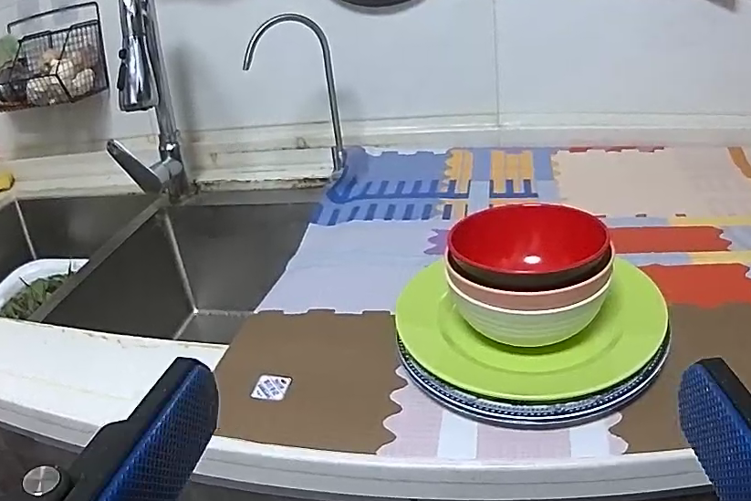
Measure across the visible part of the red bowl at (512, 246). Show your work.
Actual span: about 11.9 cm
Opposite edges: (448, 250), (610, 241)
Span in pixels = sqrt((610 - 448)^2 + (250 - 241)^2) = 162 px
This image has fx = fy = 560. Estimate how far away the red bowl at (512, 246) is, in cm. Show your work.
Distance = focal length * actual span / span in pixels = 560 * 11.9 / 162 = 41.1 cm
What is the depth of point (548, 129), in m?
0.803
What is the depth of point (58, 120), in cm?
86.9
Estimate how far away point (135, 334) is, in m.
0.677
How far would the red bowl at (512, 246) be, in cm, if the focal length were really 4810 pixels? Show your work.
Distance = focal length * actual span / span in pixels = 4810 * 11.9 / 162 = 353.3 cm
